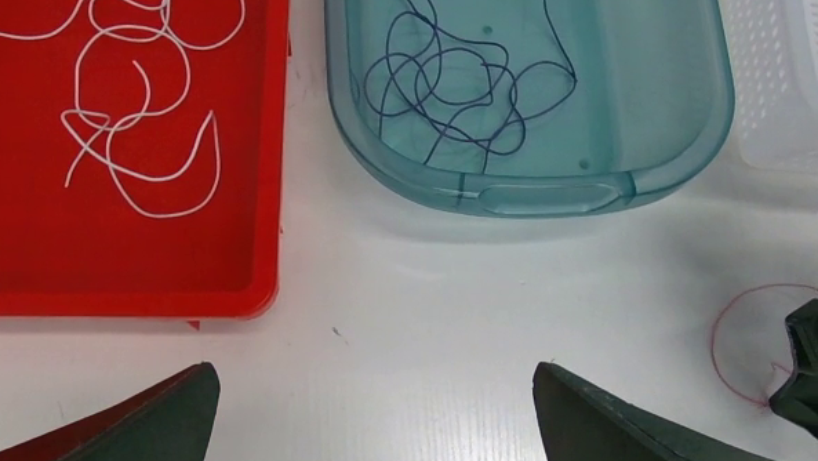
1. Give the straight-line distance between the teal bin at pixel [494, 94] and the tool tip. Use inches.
13.3
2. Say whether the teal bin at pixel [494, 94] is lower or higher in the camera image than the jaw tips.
higher
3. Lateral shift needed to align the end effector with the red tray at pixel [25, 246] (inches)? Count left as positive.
9.5
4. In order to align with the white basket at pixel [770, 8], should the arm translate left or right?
right
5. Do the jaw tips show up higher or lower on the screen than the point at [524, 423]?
higher
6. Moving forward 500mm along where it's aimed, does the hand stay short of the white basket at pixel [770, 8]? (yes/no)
no
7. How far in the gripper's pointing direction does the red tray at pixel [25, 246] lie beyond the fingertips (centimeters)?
18.6
